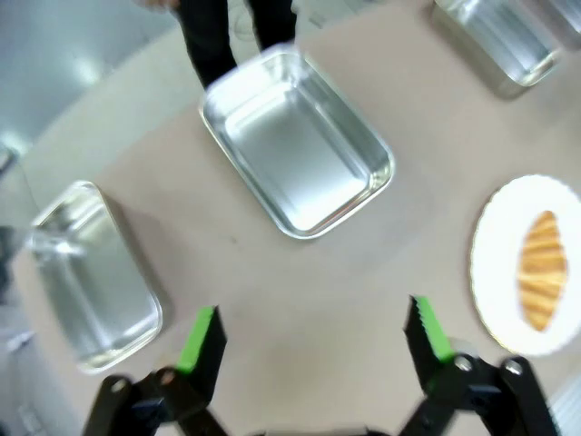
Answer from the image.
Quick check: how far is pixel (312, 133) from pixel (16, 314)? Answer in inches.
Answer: approx. 71 inches
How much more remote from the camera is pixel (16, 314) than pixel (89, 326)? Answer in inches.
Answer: approx. 36 inches
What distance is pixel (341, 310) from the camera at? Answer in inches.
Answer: approx. 13 inches
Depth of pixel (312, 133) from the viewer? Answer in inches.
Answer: approx. 14 inches
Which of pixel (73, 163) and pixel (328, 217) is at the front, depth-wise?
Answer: pixel (328, 217)
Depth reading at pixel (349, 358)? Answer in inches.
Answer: approx. 13 inches
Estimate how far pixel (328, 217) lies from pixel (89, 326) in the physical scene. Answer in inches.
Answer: approx. 12 inches
